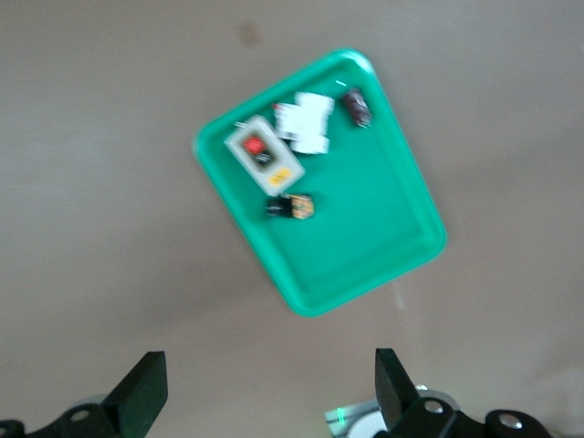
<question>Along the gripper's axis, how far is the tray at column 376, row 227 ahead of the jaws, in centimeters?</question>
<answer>about 38.9 centimeters</answer>
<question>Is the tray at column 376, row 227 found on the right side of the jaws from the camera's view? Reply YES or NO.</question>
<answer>YES</answer>
